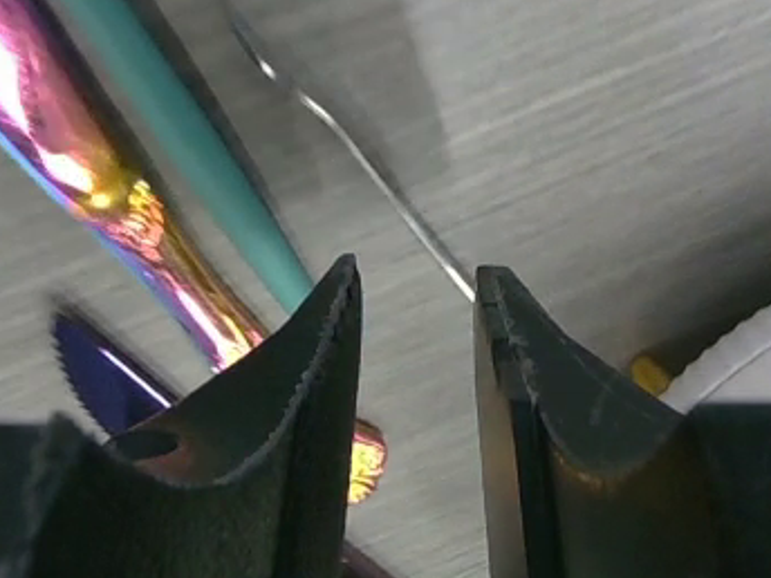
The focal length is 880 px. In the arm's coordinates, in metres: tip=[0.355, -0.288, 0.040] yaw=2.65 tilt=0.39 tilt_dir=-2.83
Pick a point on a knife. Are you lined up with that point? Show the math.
Knife: at (119, 393)
Where the gripper would land: (392, 195)
Error right in the image ≈ -0.057 m
Error up in the image ≈ -0.037 m
Image right, in the arm's axes = (cos(yaw), sin(yaw)) = (cos(2.65), sin(2.65)) = (-0.882, 0.472)
Image up, in the arm's axes = (-sin(yaw), cos(yaw)) = (-0.472, -0.882)
Move = error right * image right + error up * image up = -0.057 * (-0.882, 0.472) + (-0.037) * (-0.472, -0.882) = (0.068, 0.006) m
Target = tip + move = (0.355, -0.288) + (0.068, 0.006) = (0.423, -0.282) m
Distance to move = sqrt(0.068^2 + 0.006^2) = 0.068 m
Lined up (within 0.02 m)? 0.068 >= 0.02, so no
